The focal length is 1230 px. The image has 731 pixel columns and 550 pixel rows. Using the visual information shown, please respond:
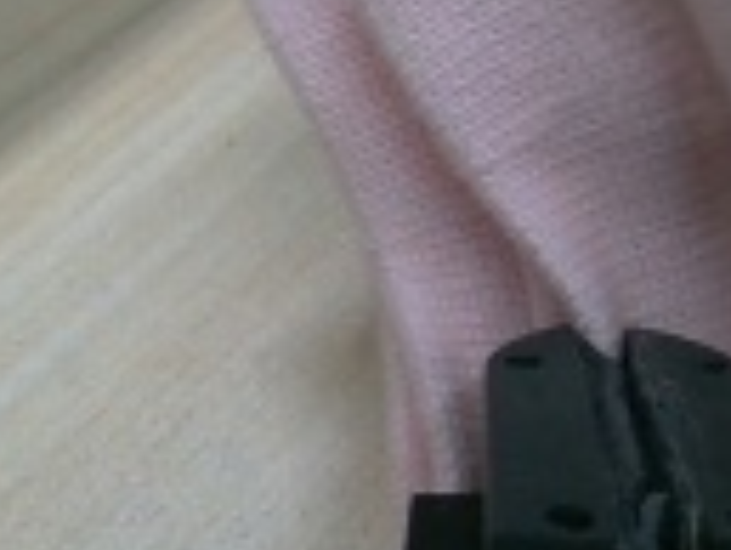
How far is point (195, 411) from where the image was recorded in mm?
127

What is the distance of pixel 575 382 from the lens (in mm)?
81

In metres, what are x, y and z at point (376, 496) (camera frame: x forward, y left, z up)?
(0.121, -0.001, -0.022)

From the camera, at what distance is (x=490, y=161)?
0.283 ft

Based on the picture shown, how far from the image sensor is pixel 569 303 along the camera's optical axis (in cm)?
8.9

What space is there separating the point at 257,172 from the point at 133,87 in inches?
0.80

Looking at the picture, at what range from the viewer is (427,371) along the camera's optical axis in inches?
3.71

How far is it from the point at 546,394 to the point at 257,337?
57 millimetres

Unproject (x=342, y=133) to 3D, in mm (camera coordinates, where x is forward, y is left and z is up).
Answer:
(91, 1, 10)

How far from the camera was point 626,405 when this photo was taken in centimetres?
8.5

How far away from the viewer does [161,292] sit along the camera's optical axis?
0.136 m

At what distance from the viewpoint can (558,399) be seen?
0.079 metres

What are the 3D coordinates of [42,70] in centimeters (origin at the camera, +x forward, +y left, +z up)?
(15.5, 3.8, 2.4)

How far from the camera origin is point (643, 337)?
0.087 metres
